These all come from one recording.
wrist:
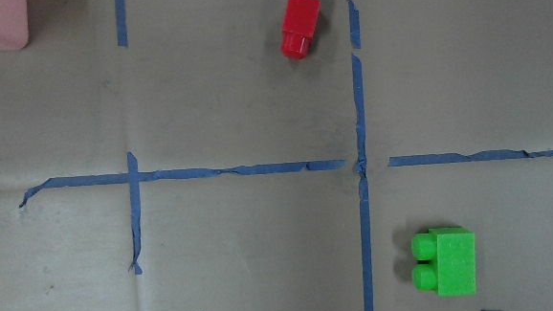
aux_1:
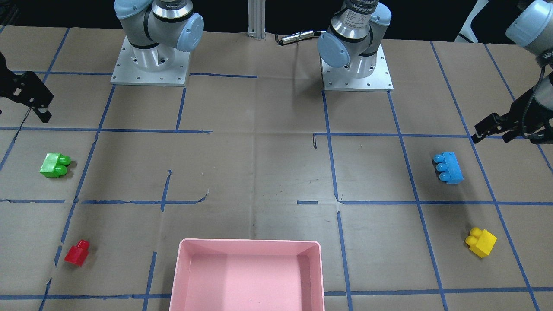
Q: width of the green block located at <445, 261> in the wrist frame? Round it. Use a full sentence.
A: The width of the green block located at <445, 261> in the wrist frame is 6 cm.
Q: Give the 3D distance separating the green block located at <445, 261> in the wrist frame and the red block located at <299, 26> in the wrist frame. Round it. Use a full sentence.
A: distance from the green block located at <445, 261> in the wrist frame to the red block located at <299, 26> in the wrist frame is roughly 27 cm
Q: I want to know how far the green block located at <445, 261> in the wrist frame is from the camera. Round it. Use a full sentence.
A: The distance between the camera and the green block located at <445, 261> in the wrist frame comes out to 44 cm.
